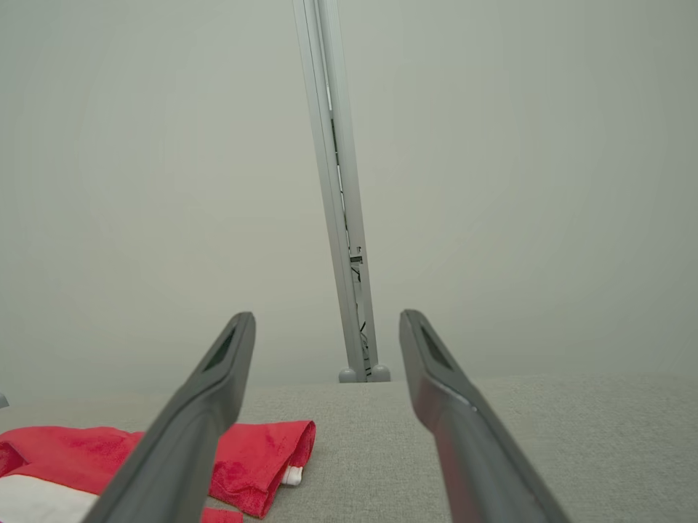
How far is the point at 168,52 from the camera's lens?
648 mm

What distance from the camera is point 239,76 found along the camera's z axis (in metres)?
0.65

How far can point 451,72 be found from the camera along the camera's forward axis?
621 mm

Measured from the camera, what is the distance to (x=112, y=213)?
716 millimetres

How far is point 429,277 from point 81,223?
2.402 ft

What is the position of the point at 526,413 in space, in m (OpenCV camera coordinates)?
(0.182, 0.156, 0.366)

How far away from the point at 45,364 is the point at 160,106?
0.69 metres

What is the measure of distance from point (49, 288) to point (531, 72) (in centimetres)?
105.1

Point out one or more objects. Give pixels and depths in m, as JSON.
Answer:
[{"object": "grey post", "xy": [337, 181], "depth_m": 0.680}, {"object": "garment", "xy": [39, 447], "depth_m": 0.237}]

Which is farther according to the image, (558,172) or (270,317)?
(270,317)

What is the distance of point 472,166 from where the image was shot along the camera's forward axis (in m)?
0.65

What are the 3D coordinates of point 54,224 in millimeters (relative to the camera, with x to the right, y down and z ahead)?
(-635, -83, 727)

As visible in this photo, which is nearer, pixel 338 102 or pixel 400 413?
pixel 400 413

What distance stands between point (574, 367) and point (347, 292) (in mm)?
461

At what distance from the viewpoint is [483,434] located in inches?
2.68

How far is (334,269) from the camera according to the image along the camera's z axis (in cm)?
71.0

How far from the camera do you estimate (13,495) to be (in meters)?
0.20
